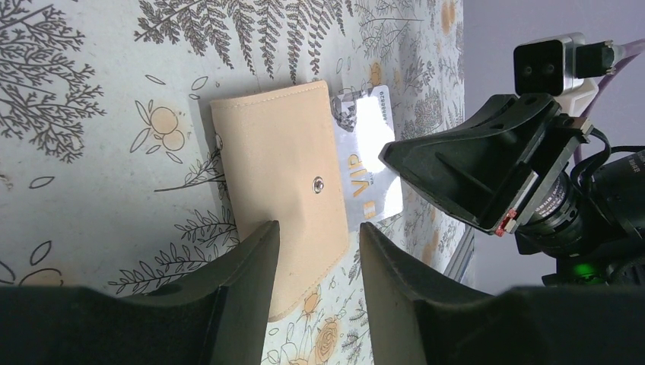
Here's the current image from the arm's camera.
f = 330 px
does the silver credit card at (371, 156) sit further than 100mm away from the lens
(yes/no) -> yes
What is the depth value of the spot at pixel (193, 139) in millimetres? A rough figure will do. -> Along the camera's viewing axis, the spot at pixel (193, 139) is 126mm out.
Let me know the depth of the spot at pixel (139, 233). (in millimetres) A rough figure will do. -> The spot at pixel (139, 233) appears at a camera distance of 111mm.
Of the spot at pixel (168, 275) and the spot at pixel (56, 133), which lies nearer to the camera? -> Between the spot at pixel (168, 275) and the spot at pixel (56, 133), the one closer to the camera is the spot at pixel (56, 133).
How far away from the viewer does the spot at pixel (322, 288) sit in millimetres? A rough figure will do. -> In this image, the depth of the spot at pixel (322, 288) is roughly 207mm.
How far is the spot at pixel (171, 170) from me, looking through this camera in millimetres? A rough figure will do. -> The z-distance from the camera to the spot at pixel (171, 170) is 119mm.
